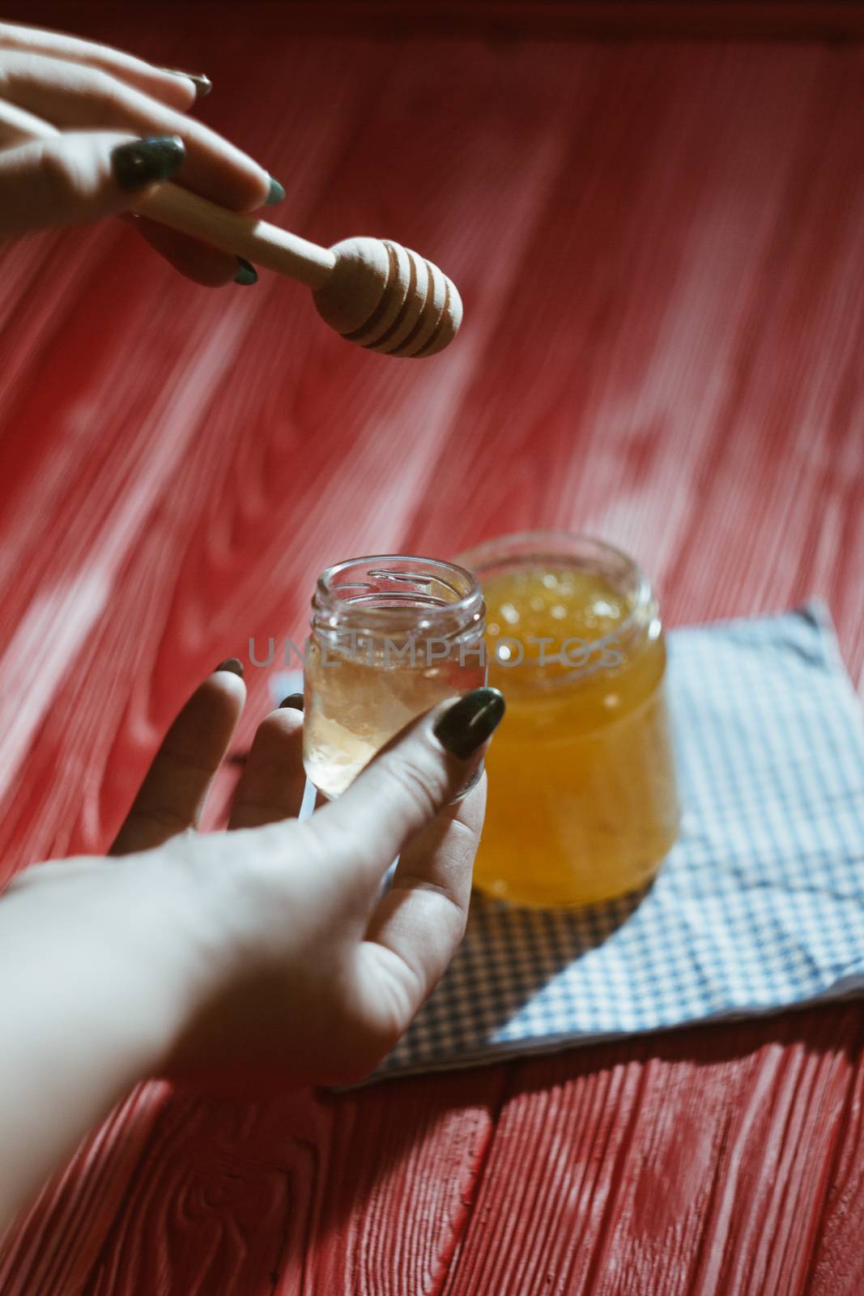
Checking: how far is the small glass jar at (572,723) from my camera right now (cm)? It's roughly 51.7 cm from the lens.
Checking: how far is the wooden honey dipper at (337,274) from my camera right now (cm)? It's roughly 42.6 cm from the lens.
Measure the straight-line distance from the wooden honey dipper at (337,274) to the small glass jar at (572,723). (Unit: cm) ~15.3 cm
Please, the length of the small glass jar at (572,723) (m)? Somewhere around 0.107 m.
